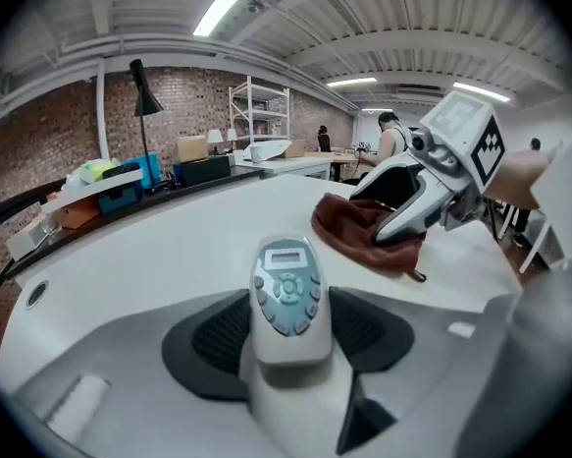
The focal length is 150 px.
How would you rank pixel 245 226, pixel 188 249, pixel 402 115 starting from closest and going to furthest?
1. pixel 188 249
2. pixel 245 226
3. pixel 402 115

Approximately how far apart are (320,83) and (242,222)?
4.729m

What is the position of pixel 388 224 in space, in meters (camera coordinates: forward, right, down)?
(0.144, 0.111, -0.003)

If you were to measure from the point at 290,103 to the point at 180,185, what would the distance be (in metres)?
3.964

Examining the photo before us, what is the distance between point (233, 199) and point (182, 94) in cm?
282.8

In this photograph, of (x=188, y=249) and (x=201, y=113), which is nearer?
(x=188, y=249)

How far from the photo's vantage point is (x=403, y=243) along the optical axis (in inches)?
5.60

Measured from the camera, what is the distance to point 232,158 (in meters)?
0.802

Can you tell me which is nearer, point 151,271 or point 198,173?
point 151,271

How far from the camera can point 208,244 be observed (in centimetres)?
18.6

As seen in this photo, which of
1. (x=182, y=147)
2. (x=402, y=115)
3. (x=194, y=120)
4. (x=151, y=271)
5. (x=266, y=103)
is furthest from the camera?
(x=402, y=115)

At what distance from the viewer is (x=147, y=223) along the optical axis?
0.760 feet

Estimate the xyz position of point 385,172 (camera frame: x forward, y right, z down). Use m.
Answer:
(0.179, 0.141, -0.078)

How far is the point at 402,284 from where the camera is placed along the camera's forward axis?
0.125 meters

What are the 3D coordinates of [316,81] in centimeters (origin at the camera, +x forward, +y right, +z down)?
(274.9, 81.0, -377.7)

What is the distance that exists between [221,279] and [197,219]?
0.523ft

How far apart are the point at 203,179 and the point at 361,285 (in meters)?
0.612

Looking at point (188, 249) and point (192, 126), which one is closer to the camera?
point (188, 249)

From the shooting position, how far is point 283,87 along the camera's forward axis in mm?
2695

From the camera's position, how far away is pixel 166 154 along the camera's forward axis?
1790mm

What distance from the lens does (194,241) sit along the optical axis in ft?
0.624

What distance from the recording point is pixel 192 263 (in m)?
0.154

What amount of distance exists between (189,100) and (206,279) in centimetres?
301.4
